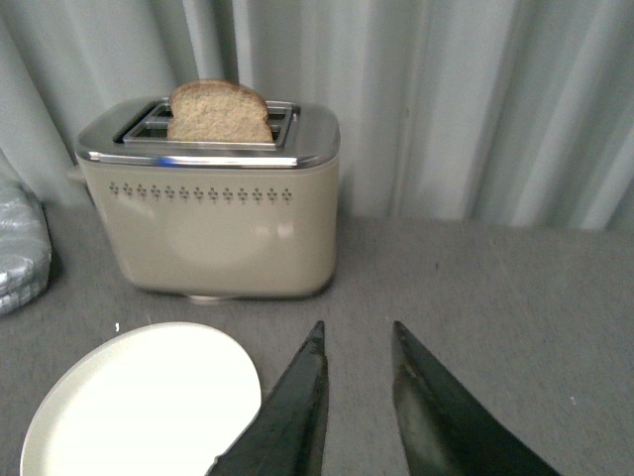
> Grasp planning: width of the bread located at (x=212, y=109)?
Around 5.4 cm, I'd say.
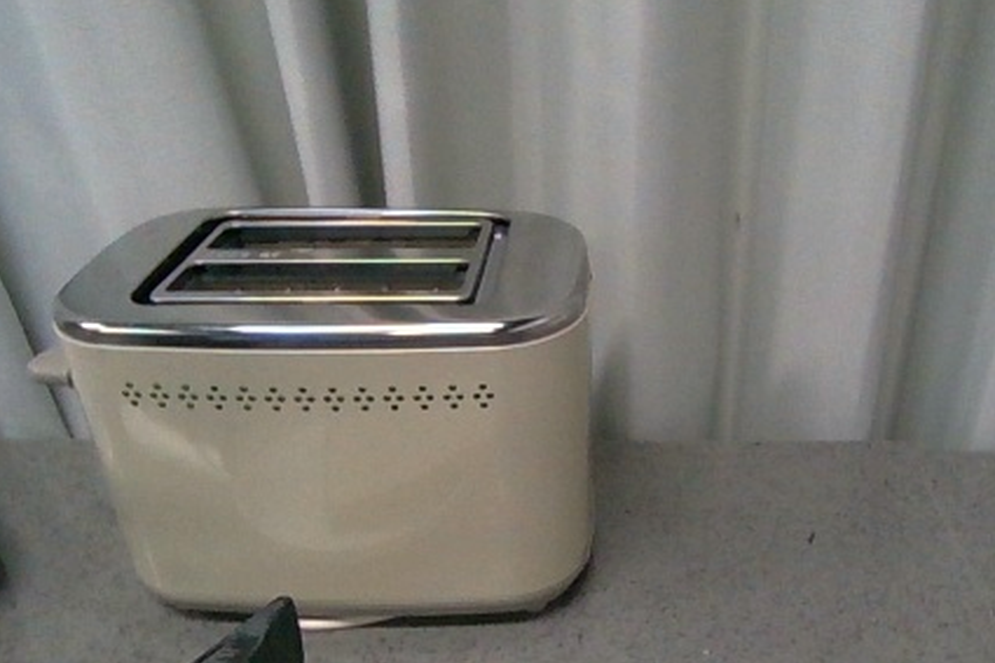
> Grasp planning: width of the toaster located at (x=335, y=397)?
Around 23.4 cm, I'd say.
